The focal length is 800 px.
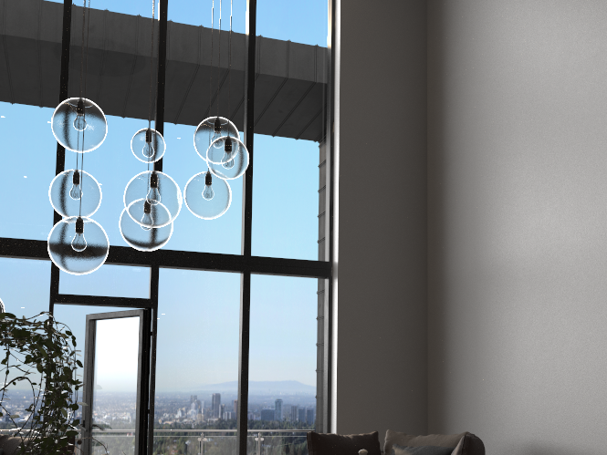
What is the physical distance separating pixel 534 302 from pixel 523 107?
5.30 feet

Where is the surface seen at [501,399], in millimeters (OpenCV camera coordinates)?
(1633, 1415, 6407)

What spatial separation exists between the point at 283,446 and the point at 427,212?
2751 mm

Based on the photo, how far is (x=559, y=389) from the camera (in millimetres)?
5653

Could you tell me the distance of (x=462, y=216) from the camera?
7.41 meters

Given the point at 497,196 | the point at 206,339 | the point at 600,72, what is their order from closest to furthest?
1. the point at 600,72
2. the point at 497,196
3. the point at 206,339

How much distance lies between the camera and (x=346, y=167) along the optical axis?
7990 mm

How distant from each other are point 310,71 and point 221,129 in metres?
4.74

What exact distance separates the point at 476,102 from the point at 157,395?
12.9 ft

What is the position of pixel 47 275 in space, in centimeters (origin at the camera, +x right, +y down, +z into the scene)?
(-227, 44, 722)

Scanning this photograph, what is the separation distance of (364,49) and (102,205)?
3.04 meters

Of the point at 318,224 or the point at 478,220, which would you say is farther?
the point at 318,224

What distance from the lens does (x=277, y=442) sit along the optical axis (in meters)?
7.47

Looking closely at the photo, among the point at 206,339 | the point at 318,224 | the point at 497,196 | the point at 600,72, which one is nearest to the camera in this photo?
the point at 600,72

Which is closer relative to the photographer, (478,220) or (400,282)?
(478,220)

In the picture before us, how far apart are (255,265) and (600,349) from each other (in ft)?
11.4

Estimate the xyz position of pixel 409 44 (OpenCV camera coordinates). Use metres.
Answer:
(1.10, -1.87, 8.49)

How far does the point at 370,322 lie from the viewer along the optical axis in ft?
25.3

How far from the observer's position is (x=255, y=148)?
8044 mm

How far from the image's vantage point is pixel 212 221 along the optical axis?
7.76 metres

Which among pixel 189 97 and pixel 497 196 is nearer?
pixel 497 196

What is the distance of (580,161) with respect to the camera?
18.8 feet

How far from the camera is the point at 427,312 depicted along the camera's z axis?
7.92 m
